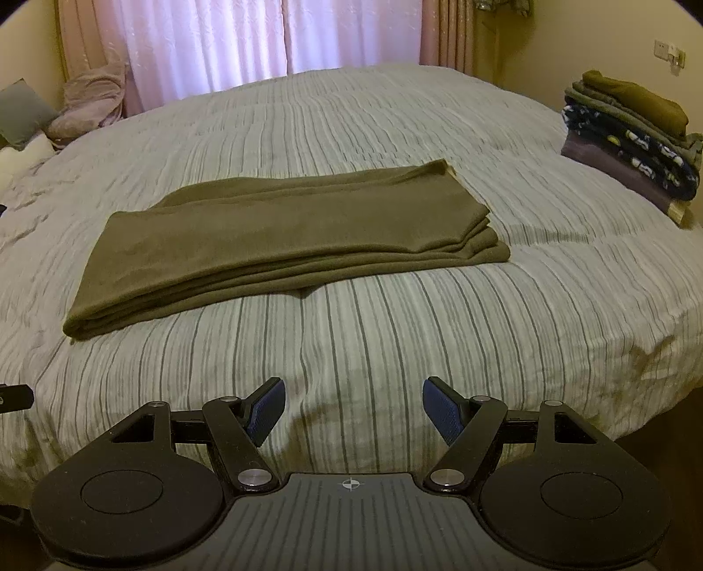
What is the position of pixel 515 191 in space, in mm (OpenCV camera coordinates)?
(214, -143, 360)

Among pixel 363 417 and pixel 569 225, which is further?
pixel 569 225

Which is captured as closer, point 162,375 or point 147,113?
point 162,375

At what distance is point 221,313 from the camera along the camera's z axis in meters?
0.233

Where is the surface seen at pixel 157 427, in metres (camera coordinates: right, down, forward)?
(-0.049, 0.032, 0.069)

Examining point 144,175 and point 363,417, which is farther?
point 144,175

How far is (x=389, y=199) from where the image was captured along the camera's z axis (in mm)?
314

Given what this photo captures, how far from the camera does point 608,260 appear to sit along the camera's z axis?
267mm

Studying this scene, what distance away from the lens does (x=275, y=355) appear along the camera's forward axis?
207 millimetres

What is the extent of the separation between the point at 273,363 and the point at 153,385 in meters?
0.090

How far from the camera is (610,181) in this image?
38.8 cm

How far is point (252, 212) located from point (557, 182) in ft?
1.386

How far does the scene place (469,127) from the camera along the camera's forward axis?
568 millimetres

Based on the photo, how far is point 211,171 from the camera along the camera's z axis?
486mm

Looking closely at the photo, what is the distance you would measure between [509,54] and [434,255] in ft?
7.739

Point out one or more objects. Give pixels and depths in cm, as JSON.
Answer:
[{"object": "striped bedspread", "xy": [395, 342], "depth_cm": 20.5}, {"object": "bed", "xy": [395, 307], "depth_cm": 22.4}]

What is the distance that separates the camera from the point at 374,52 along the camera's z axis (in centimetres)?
154.1

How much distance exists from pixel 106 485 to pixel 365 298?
0.665ft
